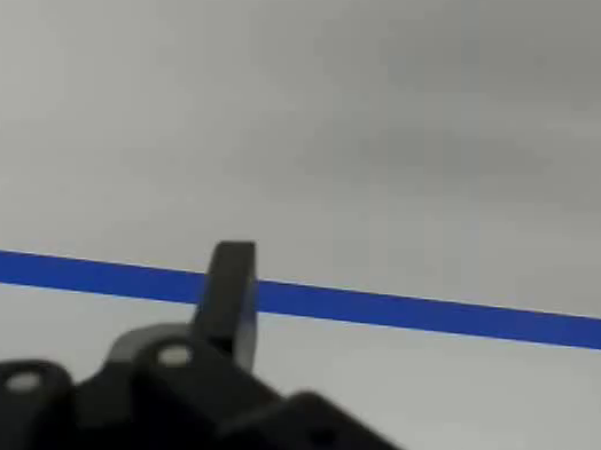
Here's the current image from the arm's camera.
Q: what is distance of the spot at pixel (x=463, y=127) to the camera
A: The spot at pixel (x=463, y=127) lies at roughly 434 mm from the camera.
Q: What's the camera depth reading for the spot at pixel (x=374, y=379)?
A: Looking through the camera, the spot at pixel (x=374, y=379) is about 532 mm away.
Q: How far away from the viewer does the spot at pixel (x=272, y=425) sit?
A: The camera sees the spot at pixel (x=272, y=425) at a depth of 94 mm.
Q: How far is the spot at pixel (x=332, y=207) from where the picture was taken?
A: The spot at pixel (x=332, y=207) sits 464 mm from the camera.
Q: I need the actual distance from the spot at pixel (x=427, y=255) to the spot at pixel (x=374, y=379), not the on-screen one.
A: distance from the spot at pixel (x=427, y=255) to the spot at pixel (x=374, y=379) is roughly 99 mm
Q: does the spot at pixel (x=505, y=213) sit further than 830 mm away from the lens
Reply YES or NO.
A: NO.
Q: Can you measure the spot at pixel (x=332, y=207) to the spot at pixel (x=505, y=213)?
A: The spot at pixel (x=332, y=207) and the spot at pixel (x=505, y=213) are 95 mm apart.
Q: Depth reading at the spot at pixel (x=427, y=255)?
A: By my estimate, the spot at pixel (x=427, y=255) is 478 mm from the camera.
